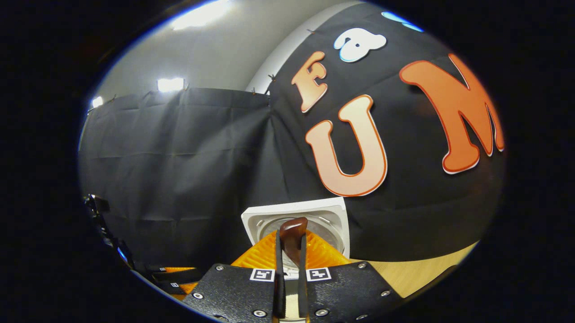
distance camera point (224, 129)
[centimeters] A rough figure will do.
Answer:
89 centimeters or so.
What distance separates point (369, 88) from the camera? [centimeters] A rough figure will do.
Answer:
Around 33 centimeters.
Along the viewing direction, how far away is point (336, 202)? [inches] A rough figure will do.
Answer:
It's 9 inches away.
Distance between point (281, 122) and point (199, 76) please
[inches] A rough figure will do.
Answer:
Around 74 inches, point to point.
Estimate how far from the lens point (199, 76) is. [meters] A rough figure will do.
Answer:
Roughly 1.46 meters from the viewpoint.
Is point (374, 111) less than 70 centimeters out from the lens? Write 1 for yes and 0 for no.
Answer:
1
